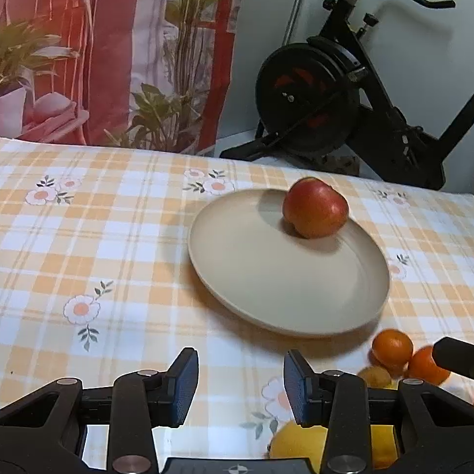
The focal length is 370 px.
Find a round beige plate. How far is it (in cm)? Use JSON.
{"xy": [285, 282], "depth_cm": 33.8}
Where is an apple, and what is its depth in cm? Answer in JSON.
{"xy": [312, 207], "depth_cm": 35.4}
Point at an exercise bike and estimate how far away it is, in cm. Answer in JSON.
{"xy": [310, 110], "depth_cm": 130.2}
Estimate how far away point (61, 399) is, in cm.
8.4
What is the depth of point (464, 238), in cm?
46.8
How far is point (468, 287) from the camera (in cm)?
38.7
